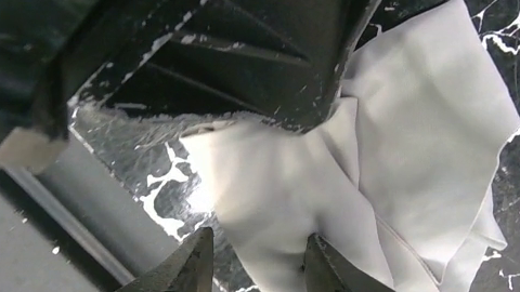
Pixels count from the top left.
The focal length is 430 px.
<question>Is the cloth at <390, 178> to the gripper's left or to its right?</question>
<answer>Confirmed: right.</answer>
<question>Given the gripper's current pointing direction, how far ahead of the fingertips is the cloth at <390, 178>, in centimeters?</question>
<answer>1.4cm more.</answer>
